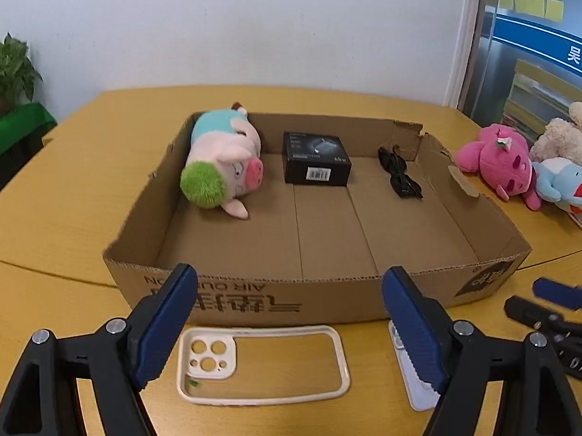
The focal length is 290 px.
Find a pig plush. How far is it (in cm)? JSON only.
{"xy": [223, 167], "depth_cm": 33.9}
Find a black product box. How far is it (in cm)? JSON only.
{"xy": [311, 159], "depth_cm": 42.9}
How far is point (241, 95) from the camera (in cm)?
81.8
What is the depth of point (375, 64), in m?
0.903
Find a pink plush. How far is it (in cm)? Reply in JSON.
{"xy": [498, 154], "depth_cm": 46.0}
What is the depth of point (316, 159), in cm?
43.0
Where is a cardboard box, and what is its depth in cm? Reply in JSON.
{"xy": [311, 253], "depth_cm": 33.6}
